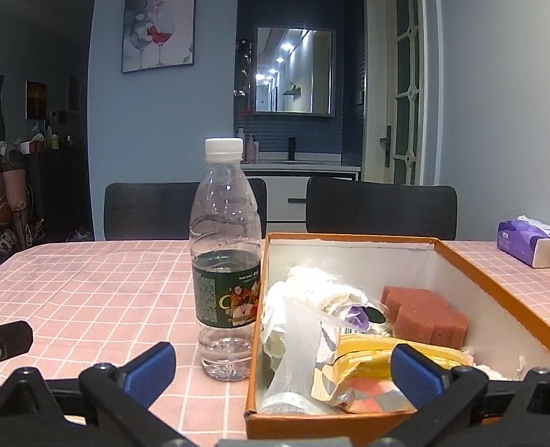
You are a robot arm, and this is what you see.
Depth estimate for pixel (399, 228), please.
around 888 mm
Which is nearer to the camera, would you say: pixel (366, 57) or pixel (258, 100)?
pixel (366, 57)
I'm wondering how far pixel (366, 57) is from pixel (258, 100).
around 901 mm
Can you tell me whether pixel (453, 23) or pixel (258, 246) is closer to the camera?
pixel (258, 246)
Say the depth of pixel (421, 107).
around 1351 mm
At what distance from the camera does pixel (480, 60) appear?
around 947 mm
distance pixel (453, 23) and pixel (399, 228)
around 875 mm
